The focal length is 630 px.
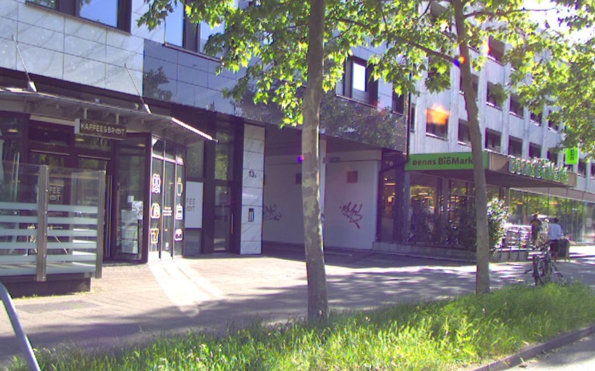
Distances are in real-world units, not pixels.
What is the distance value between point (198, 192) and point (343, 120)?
21.8 feet

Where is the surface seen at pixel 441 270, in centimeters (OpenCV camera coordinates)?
(391, 230, 1854)

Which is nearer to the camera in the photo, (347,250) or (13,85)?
(13,85)

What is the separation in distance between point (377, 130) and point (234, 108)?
829cm

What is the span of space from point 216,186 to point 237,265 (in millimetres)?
4271

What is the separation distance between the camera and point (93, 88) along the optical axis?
52.6ft

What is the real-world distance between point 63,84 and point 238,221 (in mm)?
7689

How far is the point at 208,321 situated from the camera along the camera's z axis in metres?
8.26

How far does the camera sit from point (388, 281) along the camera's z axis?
577 inches

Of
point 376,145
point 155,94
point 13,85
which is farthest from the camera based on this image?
point 376,145

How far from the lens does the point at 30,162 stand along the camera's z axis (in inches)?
577

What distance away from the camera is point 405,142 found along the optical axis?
27.4m

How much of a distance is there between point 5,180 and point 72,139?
453cm

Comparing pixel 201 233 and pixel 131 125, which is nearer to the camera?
pixel 131 125

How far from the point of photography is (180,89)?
17.0 meters

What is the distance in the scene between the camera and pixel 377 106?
25512 mm

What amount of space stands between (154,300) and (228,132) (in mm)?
11519

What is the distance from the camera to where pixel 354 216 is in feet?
93.5

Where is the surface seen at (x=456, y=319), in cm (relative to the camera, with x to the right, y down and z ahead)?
(189, 158, 808)

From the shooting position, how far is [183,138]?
674 inches

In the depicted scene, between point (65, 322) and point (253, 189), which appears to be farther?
point (253, 189)

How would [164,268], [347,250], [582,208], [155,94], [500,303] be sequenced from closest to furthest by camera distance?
1. [500,303]
2. [164,268]
3. [155,94]
4. [347,250]
5. [582,208]

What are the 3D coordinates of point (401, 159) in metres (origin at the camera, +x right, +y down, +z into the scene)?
(4.21, -1.03, 27.94)
